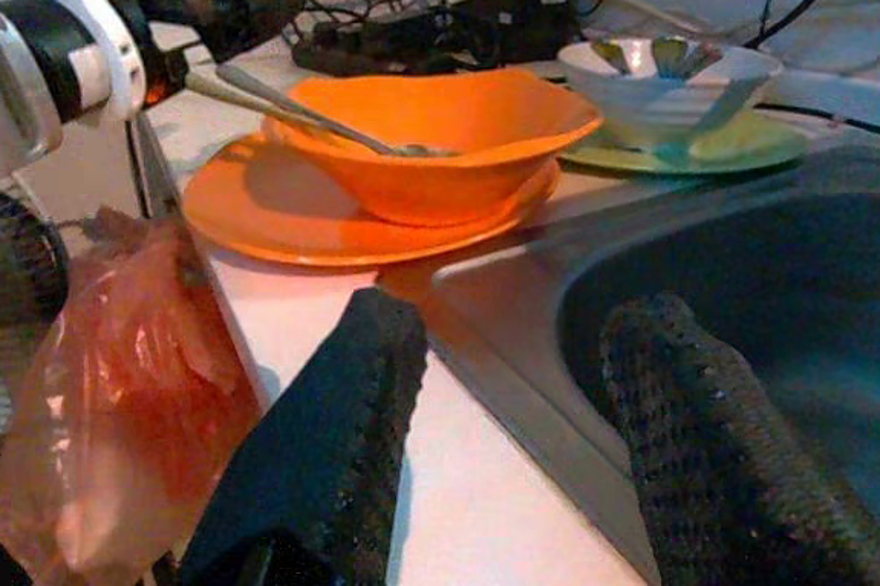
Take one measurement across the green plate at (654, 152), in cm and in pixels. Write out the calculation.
Physical size ~ 18.1 cm
Endpoints: (574, 163), (803, 134)
Apparent size = sqrt((803 - 574)**2 + (163 - 134)**2) = 231 px
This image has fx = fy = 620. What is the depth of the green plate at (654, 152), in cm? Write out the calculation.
Distance from the camera = focal length * physical size / apparent size = 620 * 18.1 / 231 = 48.6 cm
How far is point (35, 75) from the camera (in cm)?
21.1
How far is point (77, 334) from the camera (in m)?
0.471
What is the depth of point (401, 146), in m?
0.411
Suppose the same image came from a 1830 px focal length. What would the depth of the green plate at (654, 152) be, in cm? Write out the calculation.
Distance from the camera = focal length * physical size / apparent size = 1830 * 18.1 / 231 = 143.4 cm
